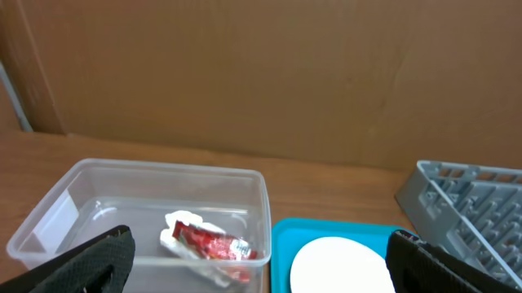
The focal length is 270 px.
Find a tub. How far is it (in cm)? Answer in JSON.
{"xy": [49, 220], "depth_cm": 36.6}
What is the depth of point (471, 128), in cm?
66.2
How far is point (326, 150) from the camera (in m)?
0.700
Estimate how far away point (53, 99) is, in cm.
64.6
